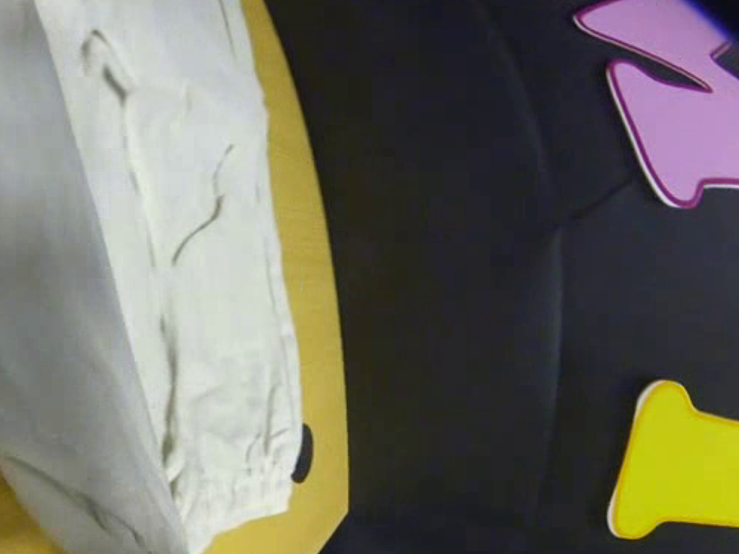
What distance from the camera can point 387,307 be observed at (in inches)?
18.81

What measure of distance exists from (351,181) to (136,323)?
0.340 meters

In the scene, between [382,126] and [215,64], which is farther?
[382,126]

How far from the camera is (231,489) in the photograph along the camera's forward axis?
9.05 inches

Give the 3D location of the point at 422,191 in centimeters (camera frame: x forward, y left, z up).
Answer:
(44.6, -5.5, 9.1)

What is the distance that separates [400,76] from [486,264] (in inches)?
8.47

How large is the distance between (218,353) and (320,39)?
42.1cm

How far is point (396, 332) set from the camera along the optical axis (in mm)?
475

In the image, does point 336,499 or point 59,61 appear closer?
point 59,61

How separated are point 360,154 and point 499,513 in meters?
0.412

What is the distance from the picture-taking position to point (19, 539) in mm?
105

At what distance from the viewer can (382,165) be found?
1.525 feet

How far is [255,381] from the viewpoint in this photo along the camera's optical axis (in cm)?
28.4

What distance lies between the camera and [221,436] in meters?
0.234

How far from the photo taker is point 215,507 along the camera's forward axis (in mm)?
213

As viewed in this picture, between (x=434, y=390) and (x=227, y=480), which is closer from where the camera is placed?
(x=227, y=480)

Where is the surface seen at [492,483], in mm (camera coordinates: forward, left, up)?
(412, -135, -205)
